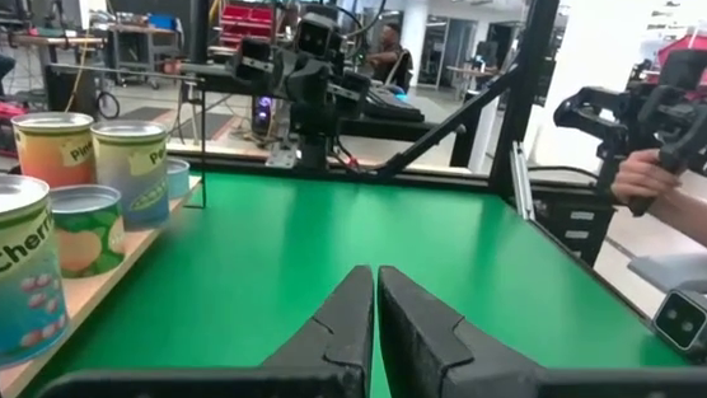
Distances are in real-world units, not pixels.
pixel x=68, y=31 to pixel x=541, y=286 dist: 18 feet
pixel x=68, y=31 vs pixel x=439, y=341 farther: pixel x=68, y=31
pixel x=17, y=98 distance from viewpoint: 12 feet
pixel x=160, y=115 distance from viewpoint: 15 feet
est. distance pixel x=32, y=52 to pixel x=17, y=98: 2 feet
